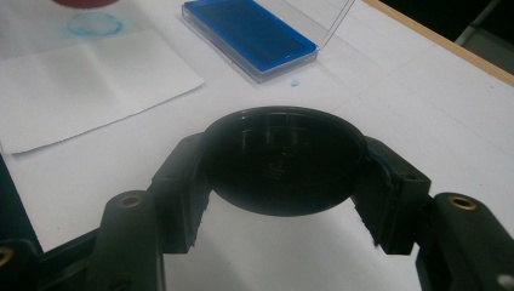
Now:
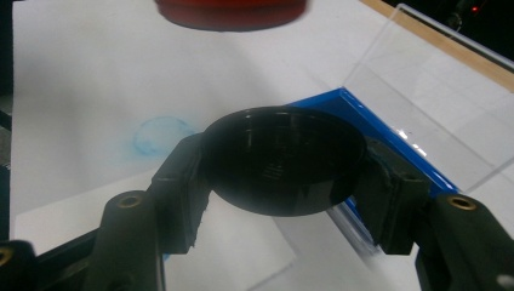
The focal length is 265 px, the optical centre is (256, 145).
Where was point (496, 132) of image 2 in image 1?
[356, 28]
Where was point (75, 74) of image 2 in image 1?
out of view
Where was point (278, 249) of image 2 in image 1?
[193, 83]
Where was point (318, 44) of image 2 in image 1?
out of view
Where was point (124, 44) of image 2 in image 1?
out of view
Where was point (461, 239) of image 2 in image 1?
on the gripper
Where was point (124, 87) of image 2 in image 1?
out of view
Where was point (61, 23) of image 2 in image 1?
out of view
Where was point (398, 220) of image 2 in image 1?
on the gripper
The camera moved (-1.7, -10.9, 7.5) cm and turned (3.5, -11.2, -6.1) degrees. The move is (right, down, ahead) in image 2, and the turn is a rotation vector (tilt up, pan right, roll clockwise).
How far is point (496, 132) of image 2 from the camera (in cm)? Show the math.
In image 1: (356, 28)
Lens distortion: small
Corrected for the turn = (356, 28) rotated by (-3.5, 11.2, 6.1) degrees = (430, 51)
Disparity in y = 51 - 132 = -81 px
Pixels from centre = 51 - 145 = -94 px
Depth = (focal length · move down - pixels from centre · move ahead) / disparity = (265 · (-10.9) - (-94) · 7.5) / (-81) = (-2888.5 - (-705)) / (-81) = -2183.5 / (-81) = 27.0 cm
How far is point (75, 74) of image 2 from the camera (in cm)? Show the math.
In image 1: out of view, so can't triangulate
Depth by eye ≈ 25.9 cm
